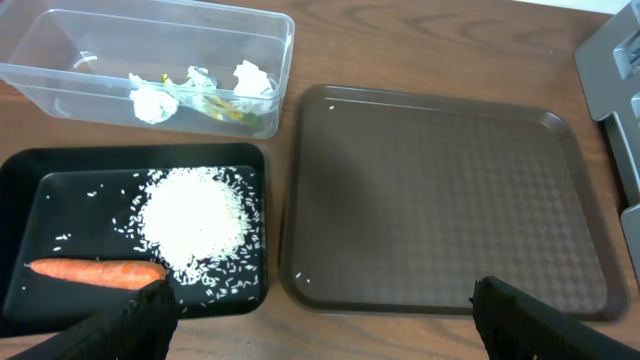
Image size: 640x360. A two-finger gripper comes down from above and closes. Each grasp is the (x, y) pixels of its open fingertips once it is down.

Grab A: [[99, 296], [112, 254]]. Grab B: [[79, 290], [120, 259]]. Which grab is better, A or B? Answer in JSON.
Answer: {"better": "A", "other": "finger_hits_object"}

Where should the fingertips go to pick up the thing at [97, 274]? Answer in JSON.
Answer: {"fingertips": [[92, 297], [107, 253]]}

